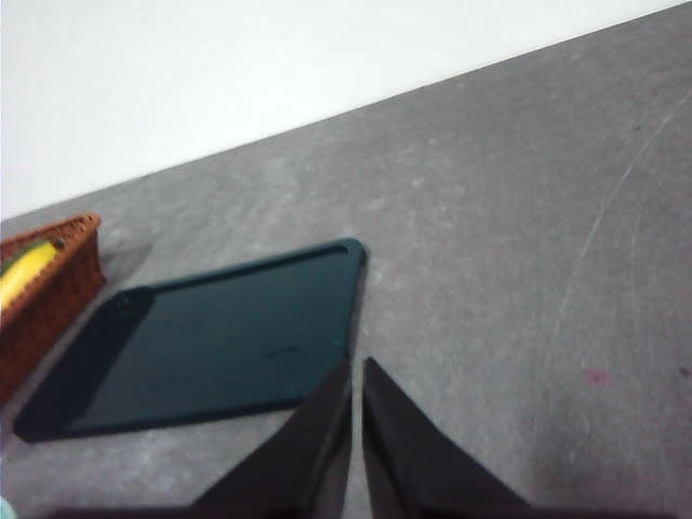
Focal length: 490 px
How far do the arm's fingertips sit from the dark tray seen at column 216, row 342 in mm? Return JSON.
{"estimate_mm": 266}
